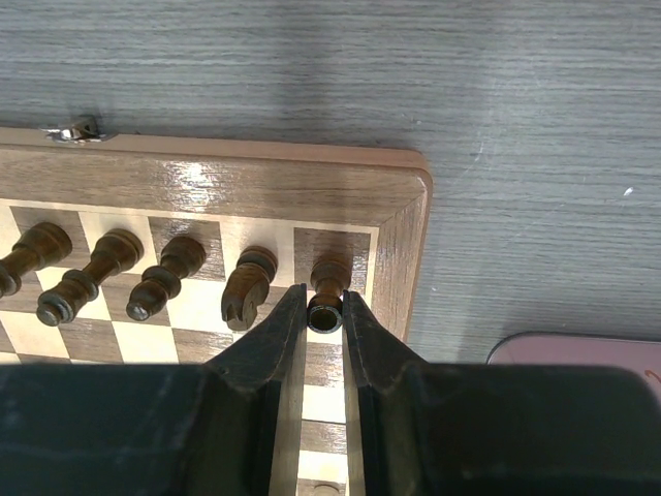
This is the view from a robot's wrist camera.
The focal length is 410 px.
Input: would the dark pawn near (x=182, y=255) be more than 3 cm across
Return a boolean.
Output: false
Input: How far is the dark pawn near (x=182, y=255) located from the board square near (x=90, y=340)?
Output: From the dark pawn near (x=182, y=255) to the board square near (x=90, y=340) it is 9.0 cm.
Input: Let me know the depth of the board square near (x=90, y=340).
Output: From the lens, the board square near (x=90, y=340) is about 20.5 cm away.
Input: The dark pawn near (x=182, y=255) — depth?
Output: The photo places the dark pawn near (x=182, y=255) at a depth of 16.0 cm.
